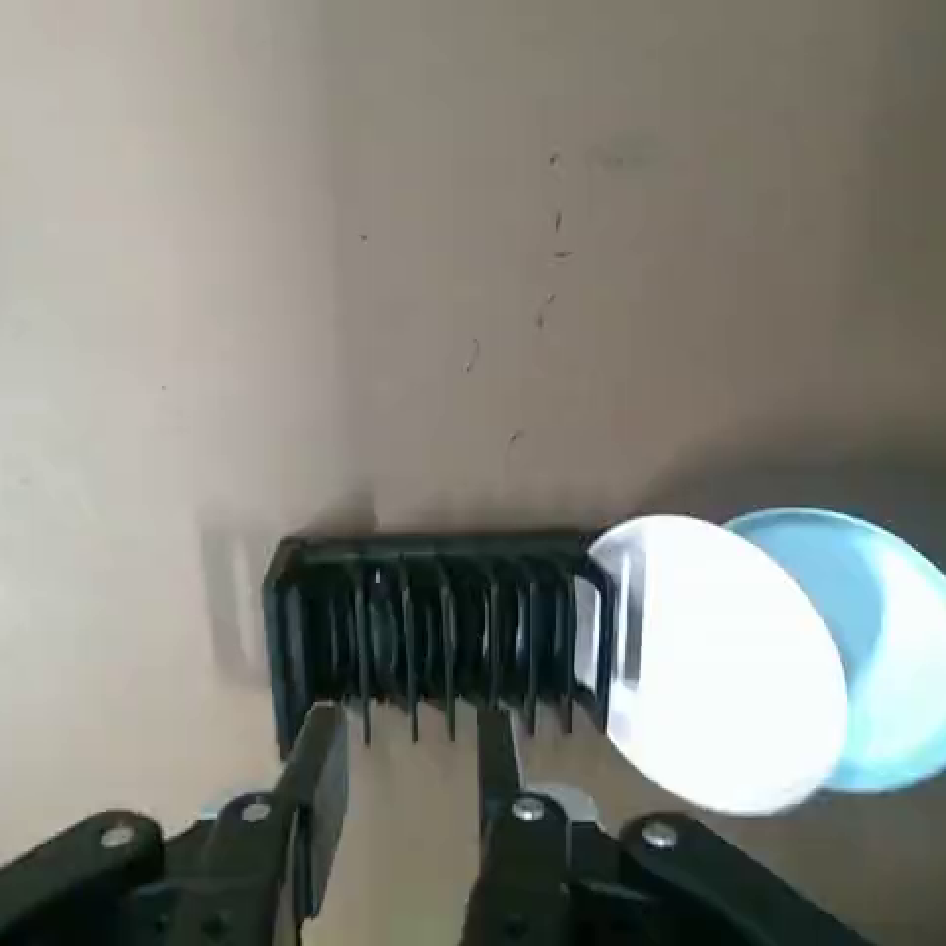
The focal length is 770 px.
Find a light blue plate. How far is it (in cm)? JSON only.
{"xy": [901, 625], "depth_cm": 46.3}
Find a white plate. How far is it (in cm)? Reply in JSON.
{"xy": [726, 678], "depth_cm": 47.8}
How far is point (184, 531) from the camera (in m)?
0.504
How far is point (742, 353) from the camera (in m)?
0.491
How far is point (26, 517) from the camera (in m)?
0.495
